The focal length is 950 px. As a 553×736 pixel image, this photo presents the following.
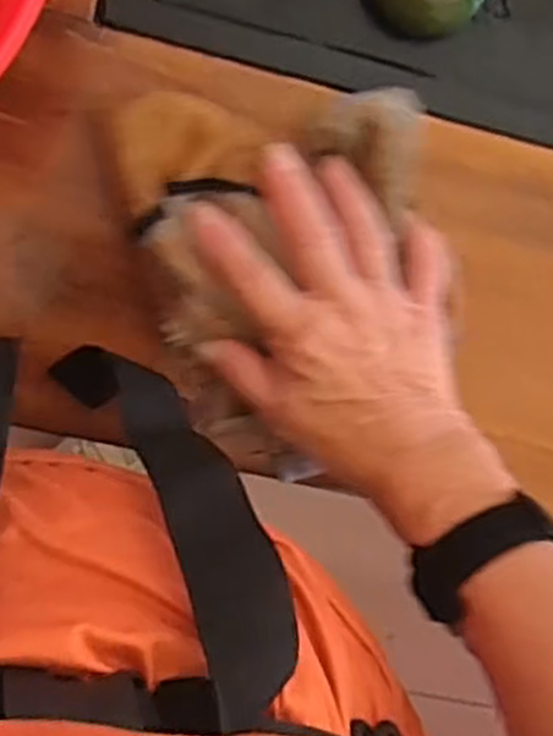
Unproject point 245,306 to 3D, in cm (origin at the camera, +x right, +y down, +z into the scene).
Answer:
(-1.5, -2.9, 44.3)

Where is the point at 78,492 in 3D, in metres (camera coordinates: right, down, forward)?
(-0.071, 0.044, 0.337)

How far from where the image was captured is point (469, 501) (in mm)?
401

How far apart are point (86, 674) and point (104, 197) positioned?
0.843 ft

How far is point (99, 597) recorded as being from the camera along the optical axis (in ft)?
0.960

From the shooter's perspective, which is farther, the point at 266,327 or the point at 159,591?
the point at 266,327

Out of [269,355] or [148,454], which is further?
[269,355]

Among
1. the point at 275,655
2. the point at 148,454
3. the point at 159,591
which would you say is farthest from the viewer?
the point at 148,454

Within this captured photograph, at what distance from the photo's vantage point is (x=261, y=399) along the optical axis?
1.508 ft

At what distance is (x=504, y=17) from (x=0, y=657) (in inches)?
16.22

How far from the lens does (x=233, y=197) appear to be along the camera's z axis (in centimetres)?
45.1

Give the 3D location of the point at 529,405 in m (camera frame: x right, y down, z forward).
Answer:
(0.135, 0.020, 0.518)

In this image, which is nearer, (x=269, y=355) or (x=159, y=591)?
(x=159, y=591)

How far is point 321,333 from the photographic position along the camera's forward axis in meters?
0.435

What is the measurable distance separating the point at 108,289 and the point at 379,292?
0.438 ft

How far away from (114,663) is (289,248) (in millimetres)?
230

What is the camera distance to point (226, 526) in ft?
1.029

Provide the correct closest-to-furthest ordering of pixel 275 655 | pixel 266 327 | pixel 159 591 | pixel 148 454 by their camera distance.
1. pixel 275 655
2. pixel 159 591
3. pixel 148 454
4. pixel 266 327

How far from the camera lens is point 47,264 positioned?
461mm

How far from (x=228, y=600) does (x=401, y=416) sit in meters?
0.170

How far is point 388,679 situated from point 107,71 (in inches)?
12.09

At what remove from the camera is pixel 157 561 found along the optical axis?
0.313 meters

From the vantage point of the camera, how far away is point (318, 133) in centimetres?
46.9
